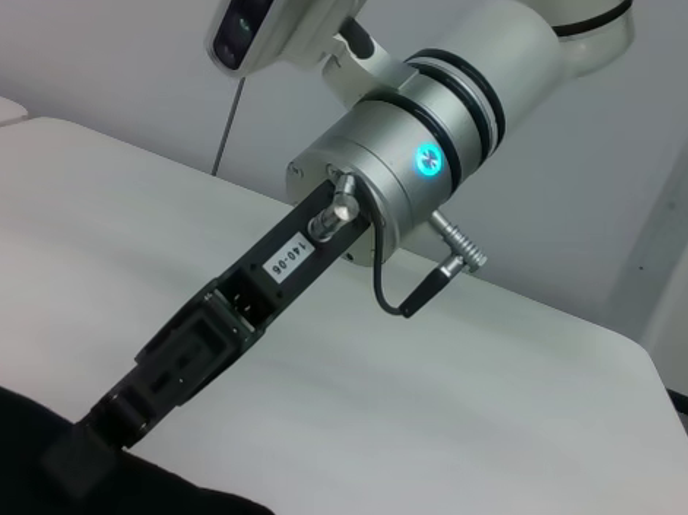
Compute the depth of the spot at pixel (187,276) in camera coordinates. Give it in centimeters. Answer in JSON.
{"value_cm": 58.9}
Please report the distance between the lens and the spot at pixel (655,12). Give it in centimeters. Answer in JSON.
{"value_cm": 76.5}
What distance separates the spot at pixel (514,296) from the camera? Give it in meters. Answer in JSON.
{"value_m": 0.790}
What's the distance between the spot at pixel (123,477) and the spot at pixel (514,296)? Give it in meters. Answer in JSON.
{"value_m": 0.502}
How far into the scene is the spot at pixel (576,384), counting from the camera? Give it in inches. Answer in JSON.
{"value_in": 25.5}
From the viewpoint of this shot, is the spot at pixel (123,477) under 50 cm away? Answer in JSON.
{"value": true}
